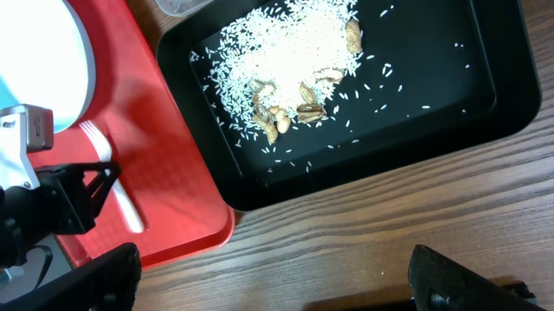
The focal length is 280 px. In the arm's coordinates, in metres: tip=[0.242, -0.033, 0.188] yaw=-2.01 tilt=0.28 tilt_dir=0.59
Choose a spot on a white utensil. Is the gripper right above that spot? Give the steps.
White utensil: at (97, 137)
Spot straight below the gripper: (323, 136)
Gap right in the image ≈ -0.276 m
Gap up in the image ≈ -0.018 m
Image right, in the arm's axes = (cos(yaw), sin(yaw)) = (cos(-2.01), sin(-2.01)) = (-0.425, -0.905)
Image up, in the arm's axes = (-sin(yaw), cos(yaw)) = (0.905, -0.425)
Move = gap right × image right + gap up × image up = -0.276 × (-0.425, -0.905) + (-0.018) × (0.905, -0.425) = (0.101, 0.257) m
New position = tip + move = (0.242, -0.033) + (0.101, 0.257) = (0.343, 0.224) m
Distance to move = √(0.101² + 0.257²) = 0.276 m
Lined up (within 0.02 m)? 0.276 ≥ 0.02, so no
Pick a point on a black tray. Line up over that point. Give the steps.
Black tray: at (481, 98)
Spot straight below the gripper: (323, 136)
Gap right in the image ≈ 0.130 m
Gap up in the image ≈ 0.041 m
Image right, in the arm's axes = (cos(yaw), sin(yaw)) = (cos(-2.01), sin(-2.01)) = (-0.425, -0.905)
Image up, in the arm's axes = (-sin(yaw), cos(yaw)) = (0.905, -0.425)
Move = gap right × image right + gap up × image up = 0.130 × (-0.425, -0.905) + 0.041 × (0.905, -0.425) = (-0.018, -0.135) m
New position = tip + move = (0.242, -0.033) + (-0.018, -0.135) = (0.224, -0.168) m
Distance to move = √((-0.018)² + (-0.135)²) = 0.136 m
Lined up already (within 0.02 m)? 0.136 ≥ 0.02, so no
